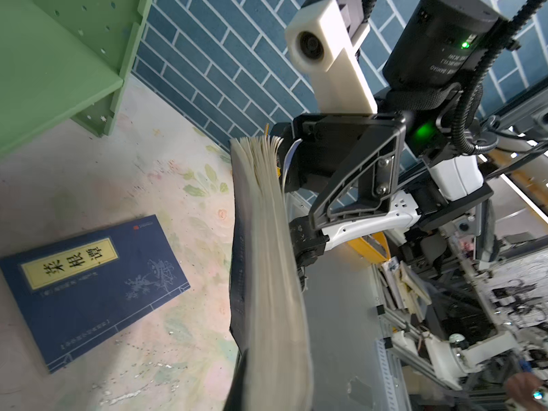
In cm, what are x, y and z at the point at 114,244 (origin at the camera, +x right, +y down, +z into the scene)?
(-23.5, 5.3, 32.5)

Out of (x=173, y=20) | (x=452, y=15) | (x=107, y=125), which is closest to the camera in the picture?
(x=452, y=15)

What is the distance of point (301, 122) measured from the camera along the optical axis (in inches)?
8.29

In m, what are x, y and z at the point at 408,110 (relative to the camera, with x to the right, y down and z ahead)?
(0.117, -0.077, 0.215)

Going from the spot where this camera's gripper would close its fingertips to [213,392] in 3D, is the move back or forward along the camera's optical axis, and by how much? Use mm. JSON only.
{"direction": "back", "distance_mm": 23}

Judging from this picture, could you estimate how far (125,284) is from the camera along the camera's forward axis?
31.0cm

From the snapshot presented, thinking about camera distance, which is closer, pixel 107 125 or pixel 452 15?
pixel 452 15

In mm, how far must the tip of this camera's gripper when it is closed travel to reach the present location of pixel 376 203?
128

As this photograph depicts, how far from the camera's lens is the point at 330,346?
537mm

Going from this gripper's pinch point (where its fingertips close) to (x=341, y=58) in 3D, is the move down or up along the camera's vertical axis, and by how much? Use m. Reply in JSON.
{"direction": "up", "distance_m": 0.143}

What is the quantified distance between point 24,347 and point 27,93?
0.254 metres

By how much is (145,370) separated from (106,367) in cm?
4.6

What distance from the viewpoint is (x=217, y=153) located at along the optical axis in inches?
25.00

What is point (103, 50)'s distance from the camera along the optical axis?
0.342 metres

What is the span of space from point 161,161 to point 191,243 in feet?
0.599

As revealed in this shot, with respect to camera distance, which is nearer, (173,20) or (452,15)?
(452,15)

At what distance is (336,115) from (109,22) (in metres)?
0.337

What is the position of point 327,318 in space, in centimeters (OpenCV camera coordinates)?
(13.8, 27.5, 58.5)

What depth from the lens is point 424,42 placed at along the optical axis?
18.9cm

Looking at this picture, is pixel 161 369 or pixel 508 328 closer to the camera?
pixel 161 369

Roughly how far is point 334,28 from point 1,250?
0.397 meters

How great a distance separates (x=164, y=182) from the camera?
0.462 m

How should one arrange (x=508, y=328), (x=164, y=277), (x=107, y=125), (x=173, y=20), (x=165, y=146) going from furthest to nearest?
(x=508, y=328) → (x=173, y=20) → (x=165, y=146) → (x=107, y=125) → (x=164, y=277)

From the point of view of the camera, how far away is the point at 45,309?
243 mm

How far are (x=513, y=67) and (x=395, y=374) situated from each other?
77.4 centimetres

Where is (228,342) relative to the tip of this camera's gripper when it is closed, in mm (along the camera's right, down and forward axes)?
(-74, 162, 286)

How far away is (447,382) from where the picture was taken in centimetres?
77.9
